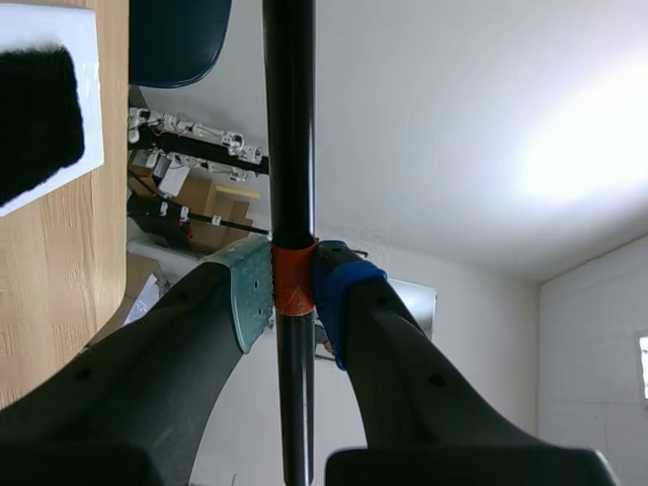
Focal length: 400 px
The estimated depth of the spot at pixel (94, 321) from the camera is 0.51 meters.
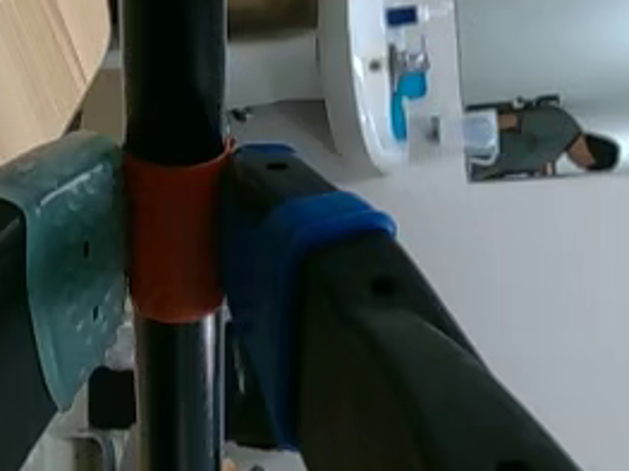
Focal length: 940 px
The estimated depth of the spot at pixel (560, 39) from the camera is 2.32 meters.
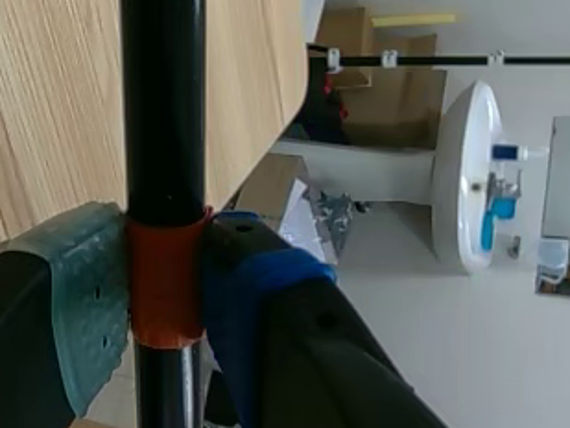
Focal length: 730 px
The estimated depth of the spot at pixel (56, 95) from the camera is 0.35 meters.
